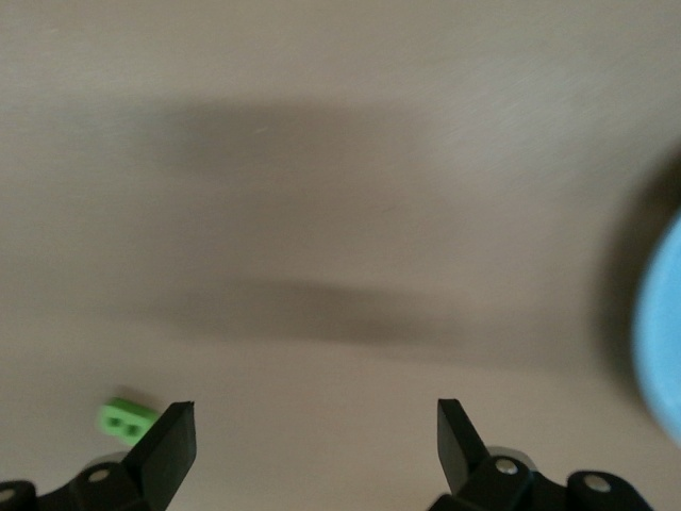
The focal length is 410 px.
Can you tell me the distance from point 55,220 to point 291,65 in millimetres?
154

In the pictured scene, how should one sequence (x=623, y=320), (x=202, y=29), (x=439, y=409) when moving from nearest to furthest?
1. (x=439, y=409)
2. (x=202, y=29)
3. (x=623, y=320)

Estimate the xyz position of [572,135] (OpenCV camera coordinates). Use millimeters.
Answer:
(107, -57, 190)

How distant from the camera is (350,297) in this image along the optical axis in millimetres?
223

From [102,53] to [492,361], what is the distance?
0.254 m

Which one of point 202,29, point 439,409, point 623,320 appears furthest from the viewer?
point 623,320

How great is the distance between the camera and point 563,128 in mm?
190

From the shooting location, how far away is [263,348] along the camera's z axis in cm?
23.6

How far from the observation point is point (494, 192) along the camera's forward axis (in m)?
0.201

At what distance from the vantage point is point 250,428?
0.253 m

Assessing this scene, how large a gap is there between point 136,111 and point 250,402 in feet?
0.568

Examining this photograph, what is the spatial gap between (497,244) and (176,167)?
16.8cm

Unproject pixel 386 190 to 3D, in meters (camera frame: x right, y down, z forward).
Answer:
(0.022, -0.033, 0.205)

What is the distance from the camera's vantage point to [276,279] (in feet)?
0.733

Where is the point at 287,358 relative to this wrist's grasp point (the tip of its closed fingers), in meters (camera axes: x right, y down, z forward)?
(-0.021, -0.002, 0.073)

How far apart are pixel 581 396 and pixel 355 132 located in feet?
0.622

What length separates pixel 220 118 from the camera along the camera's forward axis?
20.2 cm

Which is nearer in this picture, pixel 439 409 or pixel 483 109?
pixel 439 409

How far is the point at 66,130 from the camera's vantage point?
20.9cm

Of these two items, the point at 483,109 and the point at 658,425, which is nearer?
the point at 483,109

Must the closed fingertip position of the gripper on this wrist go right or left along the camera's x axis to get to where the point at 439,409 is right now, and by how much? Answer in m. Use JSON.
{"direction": "right", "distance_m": 0.044}

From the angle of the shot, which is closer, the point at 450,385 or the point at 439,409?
the point at 439,409

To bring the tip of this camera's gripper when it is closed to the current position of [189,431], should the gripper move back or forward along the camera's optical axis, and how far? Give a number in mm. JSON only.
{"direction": "back", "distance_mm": 19}

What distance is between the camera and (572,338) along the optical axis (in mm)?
218

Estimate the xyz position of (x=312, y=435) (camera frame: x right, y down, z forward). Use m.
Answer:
(-0.019, 0.109, 0.251)

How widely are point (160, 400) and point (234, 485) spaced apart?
0.075 meters

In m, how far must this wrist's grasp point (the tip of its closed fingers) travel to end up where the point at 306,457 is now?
0.113
